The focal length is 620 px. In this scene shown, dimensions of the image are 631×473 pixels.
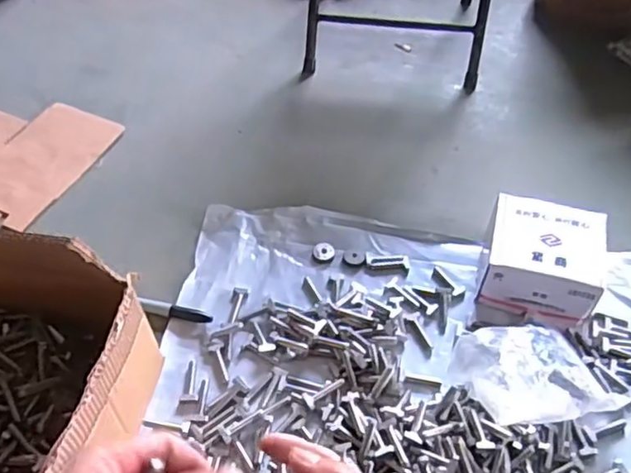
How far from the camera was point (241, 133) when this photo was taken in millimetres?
1061

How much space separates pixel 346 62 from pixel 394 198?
36.7cm

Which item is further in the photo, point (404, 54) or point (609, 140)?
point (404, 54)

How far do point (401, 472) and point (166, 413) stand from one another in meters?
0.29

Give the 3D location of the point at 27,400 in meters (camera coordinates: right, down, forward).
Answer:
(-0.297, 0.170, 0.643)

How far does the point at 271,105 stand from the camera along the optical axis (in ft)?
3.66

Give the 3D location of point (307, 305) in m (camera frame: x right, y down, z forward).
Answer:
(-0.011, 0.094, 0.843)

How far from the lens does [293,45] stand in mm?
1236

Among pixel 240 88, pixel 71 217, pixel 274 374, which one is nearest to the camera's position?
pixel 274 374

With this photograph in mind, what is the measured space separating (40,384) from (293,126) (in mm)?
607

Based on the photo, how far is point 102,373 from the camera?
59.4 centimetres

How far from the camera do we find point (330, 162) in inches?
40.52

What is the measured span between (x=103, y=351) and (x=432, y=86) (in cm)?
80.3

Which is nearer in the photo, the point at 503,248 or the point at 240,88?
the point at 503,248

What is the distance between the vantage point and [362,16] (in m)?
1.30

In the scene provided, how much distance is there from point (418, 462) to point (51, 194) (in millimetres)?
682

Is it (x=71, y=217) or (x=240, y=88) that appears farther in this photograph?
(x=240, y=88)

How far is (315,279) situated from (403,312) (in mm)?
132

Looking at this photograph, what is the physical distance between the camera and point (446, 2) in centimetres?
133.8

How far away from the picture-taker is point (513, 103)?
44.29 inches

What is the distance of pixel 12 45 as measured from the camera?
1247mm

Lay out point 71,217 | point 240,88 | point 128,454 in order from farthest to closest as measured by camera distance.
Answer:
point 240,88 > point 71,217 > point 128,454

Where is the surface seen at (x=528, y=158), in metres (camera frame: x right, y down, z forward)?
(0.356, -0.130, 1.027)
